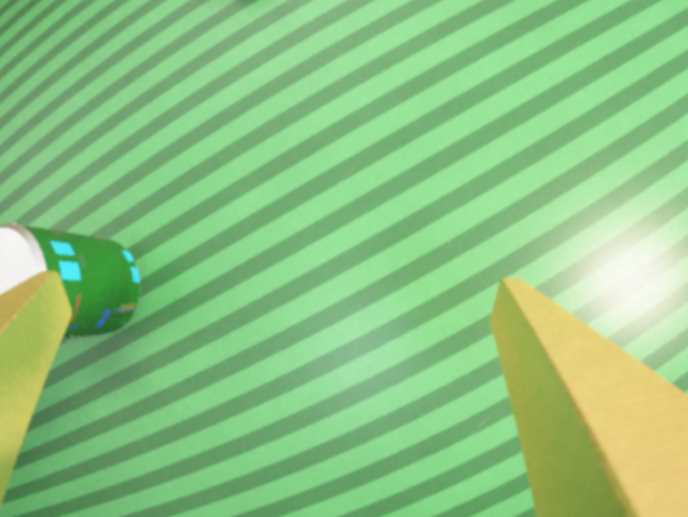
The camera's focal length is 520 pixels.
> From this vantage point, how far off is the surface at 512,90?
~12.7 in
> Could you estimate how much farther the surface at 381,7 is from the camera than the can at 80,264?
~1.8 in
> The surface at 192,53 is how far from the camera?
~14.5 in
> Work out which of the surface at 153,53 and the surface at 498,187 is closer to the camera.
the surface at 498,187
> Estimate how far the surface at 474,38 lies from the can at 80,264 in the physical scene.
~11.9 in
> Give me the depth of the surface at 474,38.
~12.9 in
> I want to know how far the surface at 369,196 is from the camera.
~13.3 in
